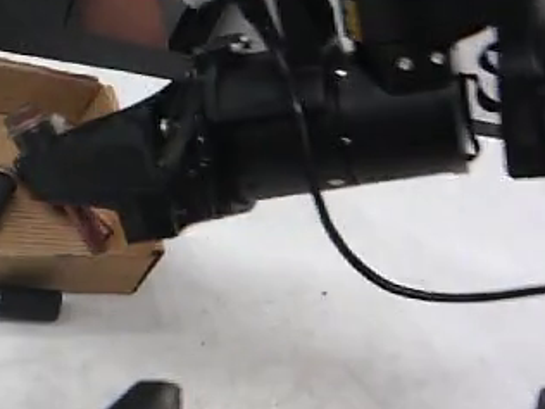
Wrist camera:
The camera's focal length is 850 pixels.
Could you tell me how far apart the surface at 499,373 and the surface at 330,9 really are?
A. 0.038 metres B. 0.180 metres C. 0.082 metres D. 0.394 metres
D.
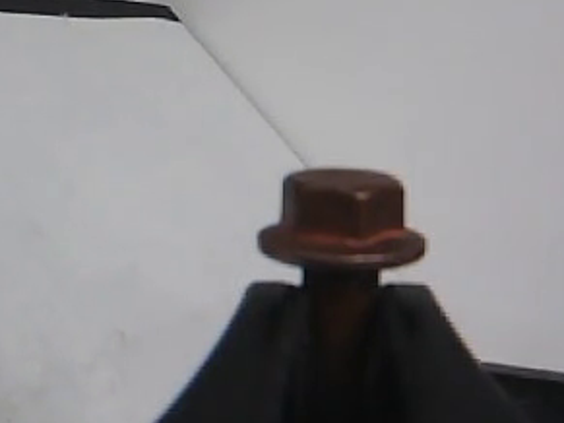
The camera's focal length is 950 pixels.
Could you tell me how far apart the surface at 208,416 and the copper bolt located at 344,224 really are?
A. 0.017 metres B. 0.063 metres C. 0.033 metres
C.
